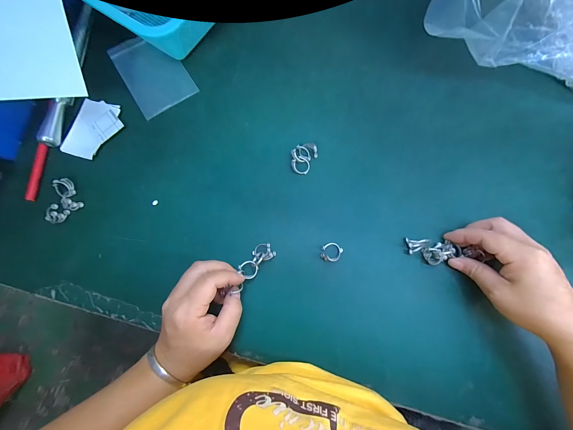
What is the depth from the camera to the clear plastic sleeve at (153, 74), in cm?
34.7
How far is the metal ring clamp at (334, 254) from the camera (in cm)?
30.2
